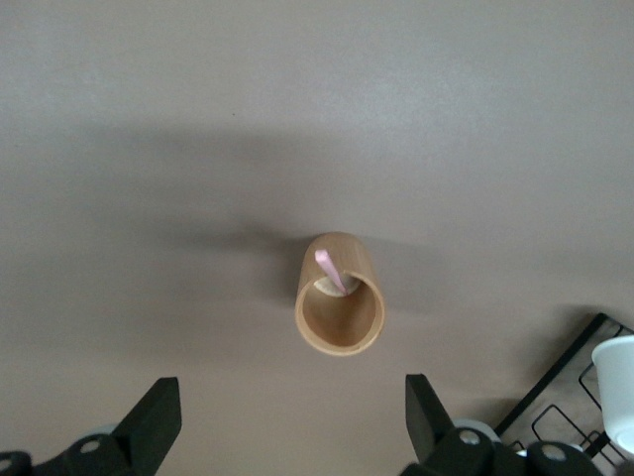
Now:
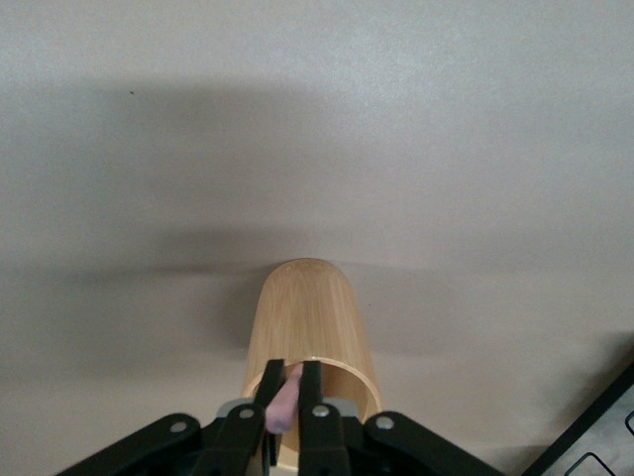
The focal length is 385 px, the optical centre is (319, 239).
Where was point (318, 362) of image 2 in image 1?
on the gripper
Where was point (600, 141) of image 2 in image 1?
[548, 158]
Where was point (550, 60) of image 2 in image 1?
[510, 103]
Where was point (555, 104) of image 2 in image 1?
[514, 132]
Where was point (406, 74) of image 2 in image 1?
[413, 108]
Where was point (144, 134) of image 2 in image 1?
[239, 139]
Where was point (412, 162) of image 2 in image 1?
[415, 166]
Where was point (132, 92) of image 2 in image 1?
[235, 112]
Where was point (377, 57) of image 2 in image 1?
[394, 96]
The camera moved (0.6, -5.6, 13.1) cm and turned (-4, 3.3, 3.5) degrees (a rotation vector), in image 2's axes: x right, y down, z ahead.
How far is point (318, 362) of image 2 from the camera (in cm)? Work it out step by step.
Match in image 1: it moves with the camera, so can't triangulate
Depth ≈ 15.7 cm
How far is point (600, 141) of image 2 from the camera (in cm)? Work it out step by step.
Match in image 1: (548, 158)
Lens distortion: small
With the camera's turn undone = (548, 158) rotated by (4, -3.3, -3.5) degrees = (517, 119)
Parallax in x = 517 − 600 = -83 px
Pixels from centre = 517 − 319 = 198 px
Depth = (focal length × move right − pixels from centre × move ahead) ÷ parallax = (385 × 0.6 − 198 × 13.1) ÷ (-83) = (231 − 2593.8) ÷ (-83) = -2362.8 ÷ (-83) = 28.5 cm
